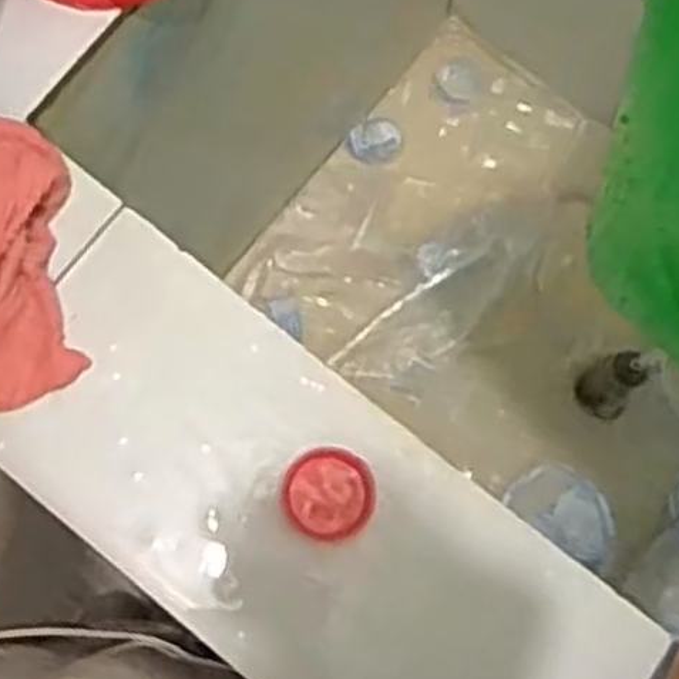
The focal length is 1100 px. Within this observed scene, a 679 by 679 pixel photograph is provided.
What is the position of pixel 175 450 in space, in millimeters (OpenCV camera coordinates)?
(-73, 50, 489)

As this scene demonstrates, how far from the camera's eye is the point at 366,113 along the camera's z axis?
3.157ft

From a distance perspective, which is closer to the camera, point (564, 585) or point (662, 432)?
point (564, 585)

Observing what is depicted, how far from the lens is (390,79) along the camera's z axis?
0.964m

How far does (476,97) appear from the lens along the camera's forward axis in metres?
0.965

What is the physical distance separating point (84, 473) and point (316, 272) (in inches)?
18.98

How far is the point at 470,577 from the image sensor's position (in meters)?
0.484

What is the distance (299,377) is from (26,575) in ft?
3.179

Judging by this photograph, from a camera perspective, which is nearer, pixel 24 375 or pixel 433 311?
pixel 24 375

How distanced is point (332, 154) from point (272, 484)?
518 millimetres

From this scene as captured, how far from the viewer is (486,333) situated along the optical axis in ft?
3.034

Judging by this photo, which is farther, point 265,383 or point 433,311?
point 433,311

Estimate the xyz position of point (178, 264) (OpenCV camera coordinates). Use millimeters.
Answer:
(-74, -35, 501)

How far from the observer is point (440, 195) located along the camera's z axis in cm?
95.8

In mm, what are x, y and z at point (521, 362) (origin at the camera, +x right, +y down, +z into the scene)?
(149, 19, 924)

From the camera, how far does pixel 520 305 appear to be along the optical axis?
3.015 feet

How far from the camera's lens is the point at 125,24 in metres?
0.544

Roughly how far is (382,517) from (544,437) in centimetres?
45.8

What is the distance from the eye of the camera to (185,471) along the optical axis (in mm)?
488

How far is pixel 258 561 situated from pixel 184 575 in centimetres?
3.3

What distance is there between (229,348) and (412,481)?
101 millimetres
